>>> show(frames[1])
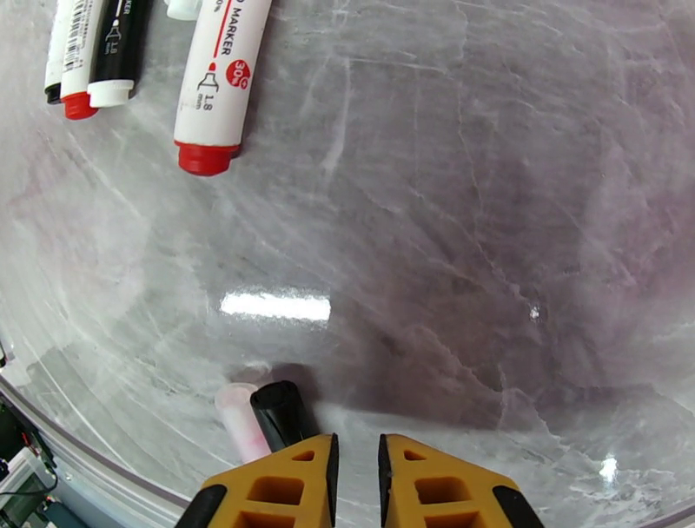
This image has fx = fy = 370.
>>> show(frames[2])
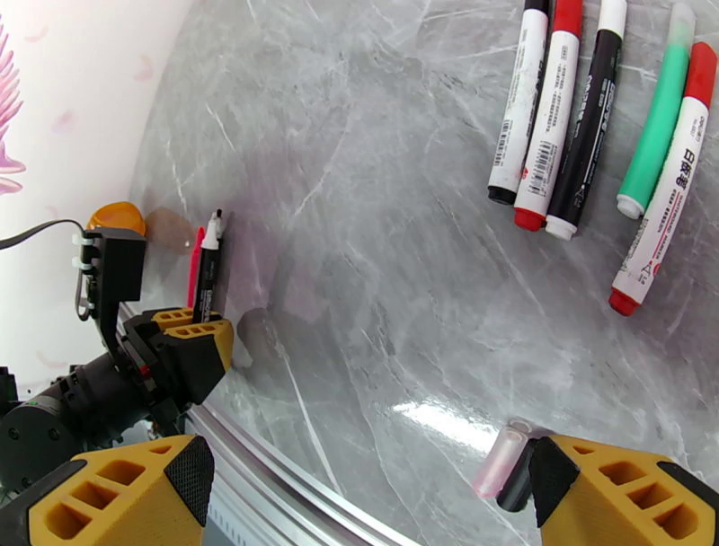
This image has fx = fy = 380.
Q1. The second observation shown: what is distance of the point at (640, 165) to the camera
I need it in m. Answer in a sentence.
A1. The point at (640, 165) is at a depth of 0.125 m.

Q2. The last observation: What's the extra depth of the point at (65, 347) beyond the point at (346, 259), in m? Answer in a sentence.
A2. The additional distance from the camera to the point at (65, 347), beyond the point at (346, 259), is 0.318 m.

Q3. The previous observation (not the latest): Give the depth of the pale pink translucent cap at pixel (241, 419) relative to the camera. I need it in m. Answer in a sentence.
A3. The camera's distance to the pale pink translucent cap at pixel (241, 419) comes out to 0.105 m.

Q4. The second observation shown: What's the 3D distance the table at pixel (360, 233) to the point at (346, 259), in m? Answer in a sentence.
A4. The straight-line distance between the table at pixel (360, 233) and the point at (346, 259) is 0.019 m.

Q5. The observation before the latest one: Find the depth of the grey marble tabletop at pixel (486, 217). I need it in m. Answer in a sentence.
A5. The camera sees the grey marble tabletop at pixel (486, 217) at a depth of 0.078 m.

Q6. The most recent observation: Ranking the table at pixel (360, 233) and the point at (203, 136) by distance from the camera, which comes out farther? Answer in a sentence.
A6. Of the table at pixel (360, 233) and the point at (203, 136), the camera is farther from the point at (203, 136).

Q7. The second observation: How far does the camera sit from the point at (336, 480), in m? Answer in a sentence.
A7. Along the camera's viewing axis, the point at (336, 480) is 0.235 m out.

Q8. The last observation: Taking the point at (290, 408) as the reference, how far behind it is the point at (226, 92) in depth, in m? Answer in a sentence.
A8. The difference in camera distance, the point at (226, 92) minus the point at (290, 408), is 0.093 m.

